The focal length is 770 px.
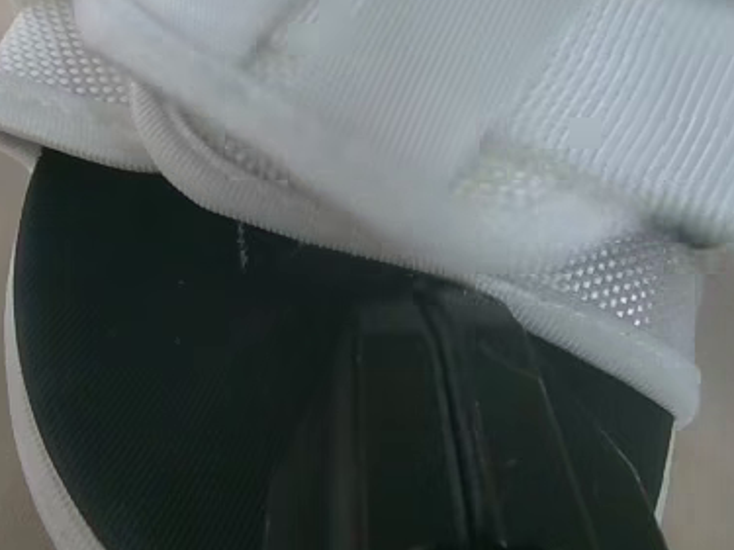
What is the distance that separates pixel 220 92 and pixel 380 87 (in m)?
0.017

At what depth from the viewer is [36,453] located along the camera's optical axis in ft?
0.312

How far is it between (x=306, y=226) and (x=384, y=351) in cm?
2.7

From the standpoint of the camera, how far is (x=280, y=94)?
0.083 metres

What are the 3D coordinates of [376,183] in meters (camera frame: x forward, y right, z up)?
(0.083, 0.001, 0.010)

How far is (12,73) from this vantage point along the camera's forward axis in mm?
104

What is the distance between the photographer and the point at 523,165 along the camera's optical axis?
0.087m

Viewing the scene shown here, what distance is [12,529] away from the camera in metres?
0.096

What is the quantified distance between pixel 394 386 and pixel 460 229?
0.090ft

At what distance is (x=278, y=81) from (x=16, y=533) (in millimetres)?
64

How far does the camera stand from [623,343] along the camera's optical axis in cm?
9.7

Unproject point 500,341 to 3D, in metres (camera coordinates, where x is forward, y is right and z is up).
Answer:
(0.071, 0.012, -0.006)

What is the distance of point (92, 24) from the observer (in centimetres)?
8.9

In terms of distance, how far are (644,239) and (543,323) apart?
0.059 ft

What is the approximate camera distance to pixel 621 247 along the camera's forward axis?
97mm

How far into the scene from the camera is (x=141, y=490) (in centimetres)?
8.9

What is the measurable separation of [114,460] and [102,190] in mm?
37

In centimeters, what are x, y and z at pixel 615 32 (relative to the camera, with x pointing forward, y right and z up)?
(9.1, 2.9, 2.9)
